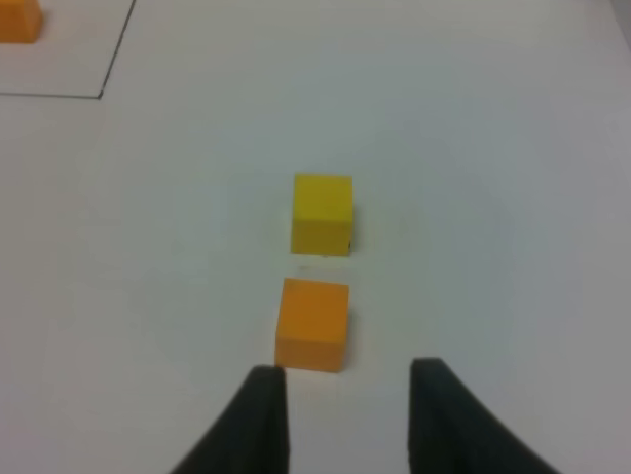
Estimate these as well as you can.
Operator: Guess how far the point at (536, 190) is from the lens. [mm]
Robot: 495 mm
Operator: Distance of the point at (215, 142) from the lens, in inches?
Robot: 20.0 in
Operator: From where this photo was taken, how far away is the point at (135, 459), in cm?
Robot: 35.0 cm
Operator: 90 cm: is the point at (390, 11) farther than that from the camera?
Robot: No
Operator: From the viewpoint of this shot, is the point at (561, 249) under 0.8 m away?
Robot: Yes
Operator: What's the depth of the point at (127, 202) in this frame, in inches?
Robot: 18.2 in
